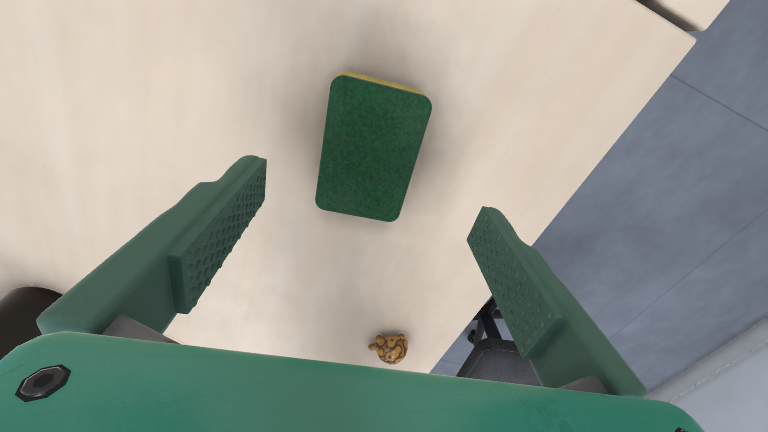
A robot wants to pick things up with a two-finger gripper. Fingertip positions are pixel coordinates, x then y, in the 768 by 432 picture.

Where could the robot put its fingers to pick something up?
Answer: [[311, 134], [424, 158]]

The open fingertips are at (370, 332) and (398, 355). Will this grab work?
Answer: Yes

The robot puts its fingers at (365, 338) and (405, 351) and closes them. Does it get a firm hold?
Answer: Yes

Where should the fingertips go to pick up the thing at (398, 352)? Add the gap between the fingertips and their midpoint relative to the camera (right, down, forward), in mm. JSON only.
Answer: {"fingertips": [[365, 358], [421, 330]], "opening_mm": 81, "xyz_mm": [10, 152, 347]}

